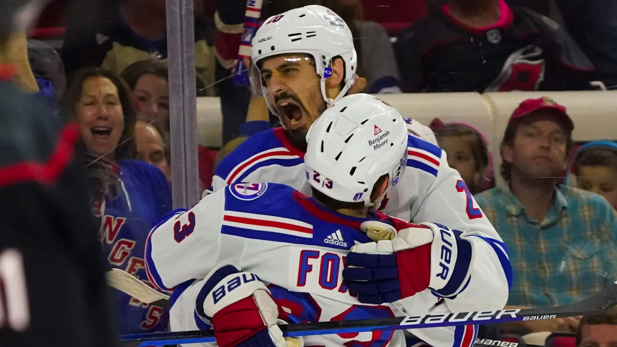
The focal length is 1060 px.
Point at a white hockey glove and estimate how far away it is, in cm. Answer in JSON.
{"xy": [408, 262], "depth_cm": 242.1}
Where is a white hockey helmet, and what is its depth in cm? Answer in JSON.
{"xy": [356, 148], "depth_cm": 242.0}
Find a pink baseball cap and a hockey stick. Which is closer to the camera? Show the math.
Pink baseball cap: pixel (542, 105), depth ≈ 340.5 cm
Hockey stick: pixel (133, 286), depth ≈ 294.1 cm
Compare the depths: 294.1 < 340.5
Closer to the camera: hockey stick
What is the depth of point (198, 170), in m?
3.24
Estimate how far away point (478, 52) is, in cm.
345.6
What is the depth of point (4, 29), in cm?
158.1
